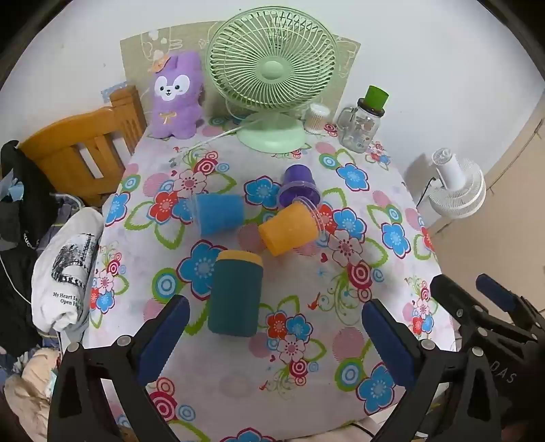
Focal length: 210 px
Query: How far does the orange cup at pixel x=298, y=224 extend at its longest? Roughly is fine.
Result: 4 inches
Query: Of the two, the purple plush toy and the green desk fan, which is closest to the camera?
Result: the green desk fan
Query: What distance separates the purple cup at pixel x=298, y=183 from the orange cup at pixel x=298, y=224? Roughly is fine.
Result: 3 inches
